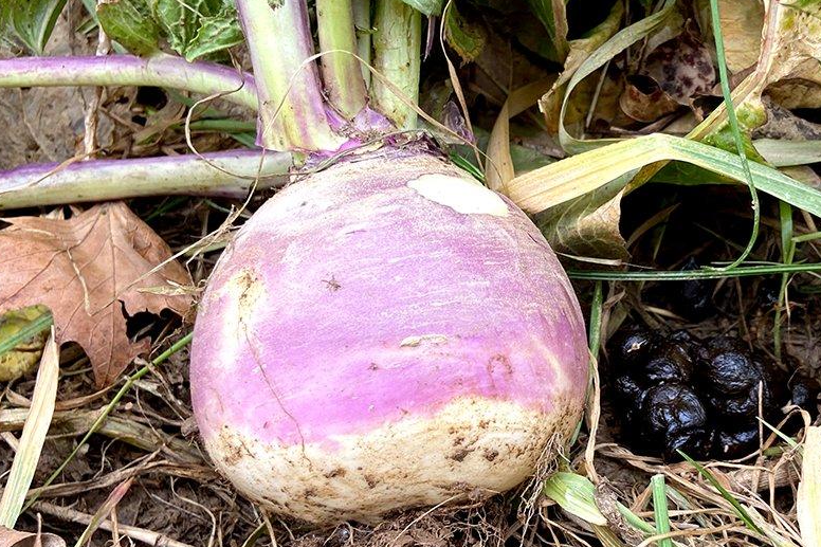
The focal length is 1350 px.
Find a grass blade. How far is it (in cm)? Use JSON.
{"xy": [31, 436], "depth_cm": 36.9}
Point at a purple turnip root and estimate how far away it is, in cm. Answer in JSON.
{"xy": [387, 342], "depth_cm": 32.2}
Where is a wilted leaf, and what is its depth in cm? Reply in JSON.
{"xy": [86, 279], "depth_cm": 38.7}
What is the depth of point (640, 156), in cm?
37.0
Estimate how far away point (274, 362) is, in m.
0.32
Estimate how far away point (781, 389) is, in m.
0.38
